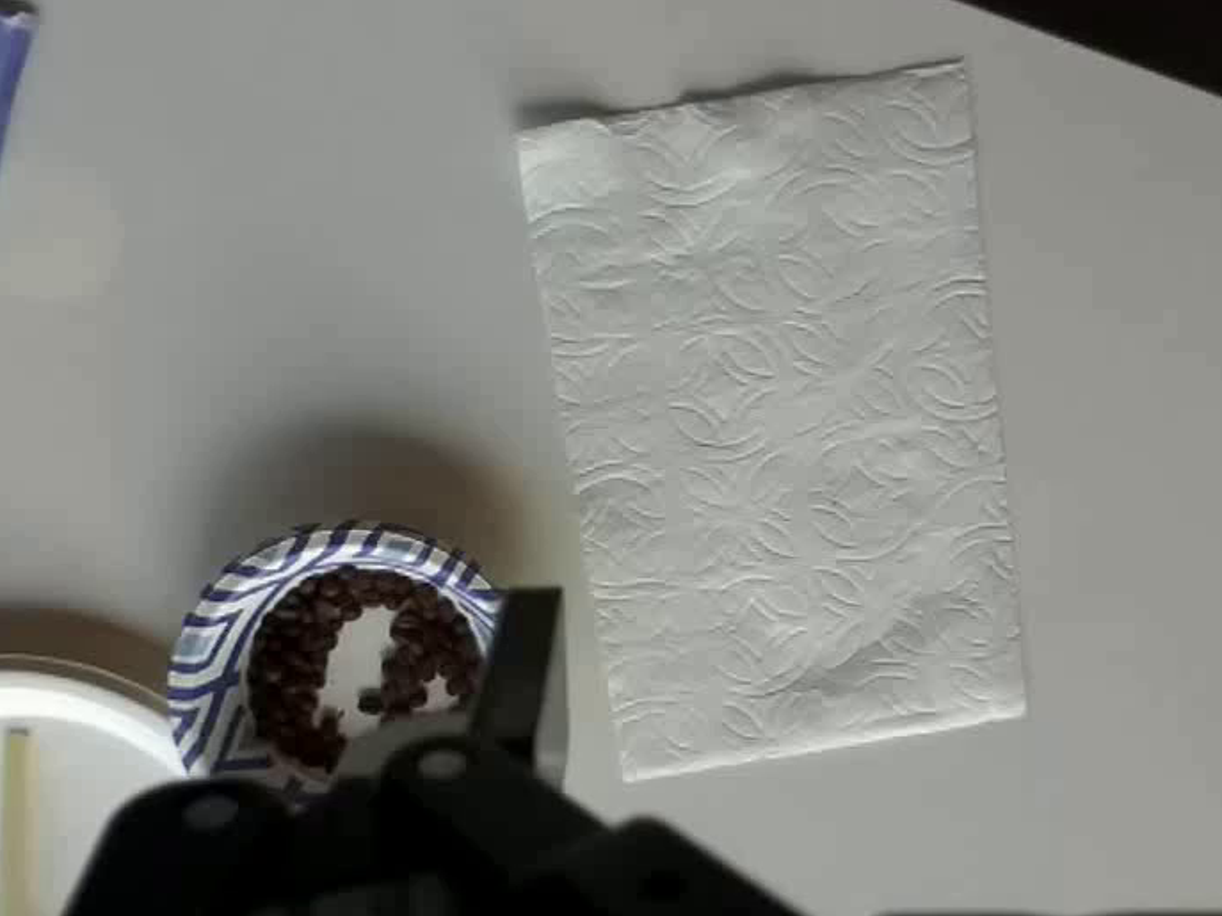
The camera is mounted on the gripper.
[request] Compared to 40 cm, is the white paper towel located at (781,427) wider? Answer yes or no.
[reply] No.
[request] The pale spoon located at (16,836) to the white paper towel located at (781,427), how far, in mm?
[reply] Approximately 373 mm.
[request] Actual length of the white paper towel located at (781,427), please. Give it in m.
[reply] Approximately 0.283 m.
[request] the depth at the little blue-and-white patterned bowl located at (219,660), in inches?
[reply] Approximately 20.8 in.
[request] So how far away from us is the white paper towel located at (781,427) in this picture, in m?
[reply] Approximately 0.547 m.
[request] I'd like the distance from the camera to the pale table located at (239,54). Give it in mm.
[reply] Approximately 504 mm.
